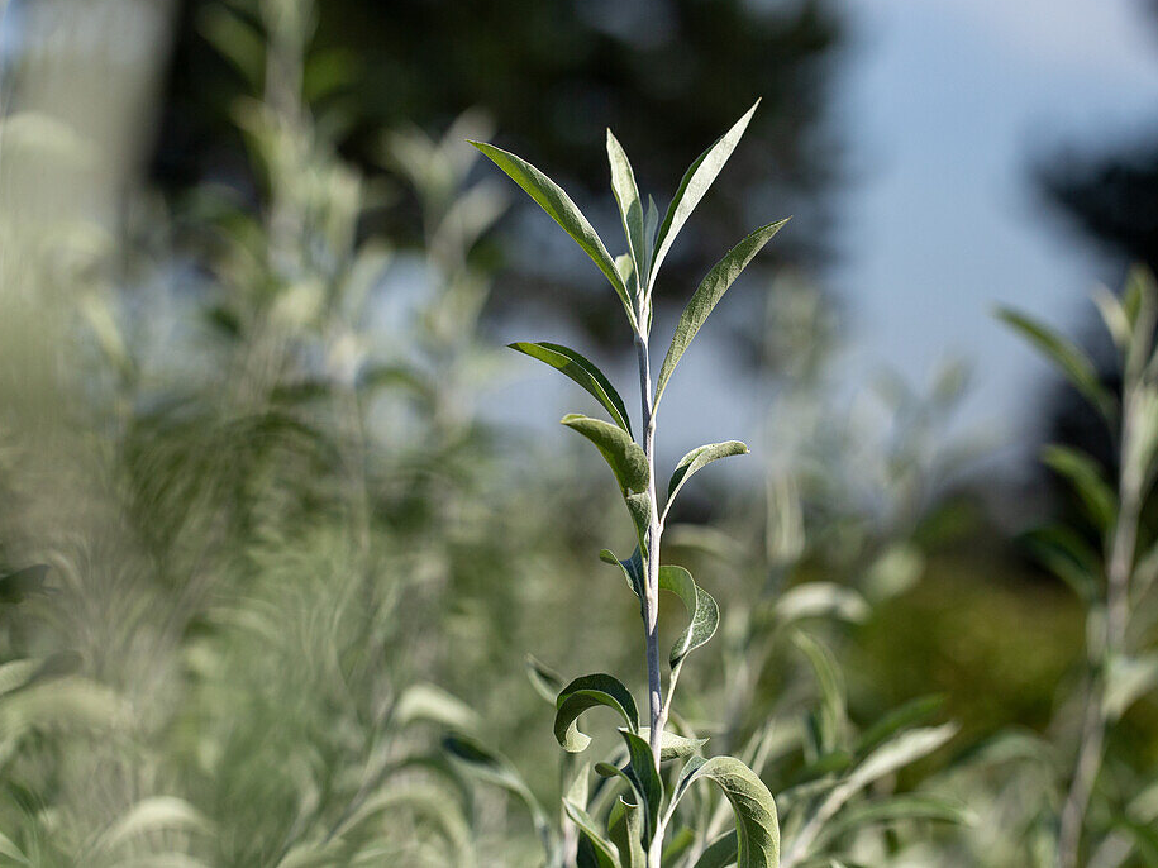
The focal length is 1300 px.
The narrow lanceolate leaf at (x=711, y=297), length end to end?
Maybe 6.0 cm.
